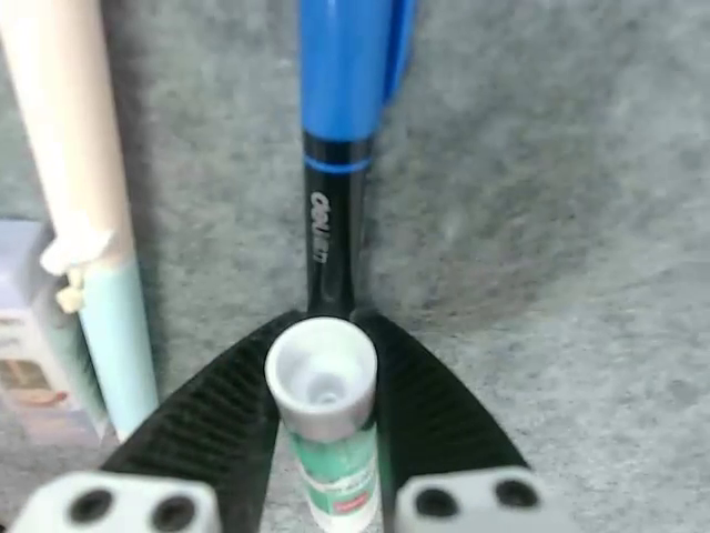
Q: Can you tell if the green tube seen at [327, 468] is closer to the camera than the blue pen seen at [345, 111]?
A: No.
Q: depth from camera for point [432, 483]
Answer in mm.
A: Around 79 millimeters.
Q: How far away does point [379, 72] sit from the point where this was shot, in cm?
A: Around 8.0 centimeters.
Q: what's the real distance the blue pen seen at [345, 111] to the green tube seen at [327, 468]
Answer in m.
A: Around 0.081 meters.
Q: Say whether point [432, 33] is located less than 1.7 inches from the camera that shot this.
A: No.
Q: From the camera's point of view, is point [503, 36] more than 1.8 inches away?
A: Yes.
